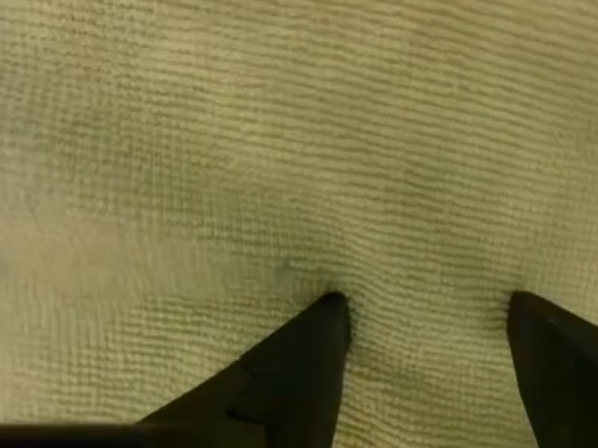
range to the spot at column 244, row 407 (mm) ... 62
measured depth of the spot at column 306, row 45 (mm) ... 89
the spot at column 439, row 34 depth from viewpoint (mm) ... 87
3D dist the spot at column 102, row 226 to the spot at column 306, row 45 (mm) ... 48
true distance the spot at column 244, row 407 to the spot at column 557, row 135 (mm) ... 71
the spot at column 102, row 226 depth from viewpoint (mm) ... 96
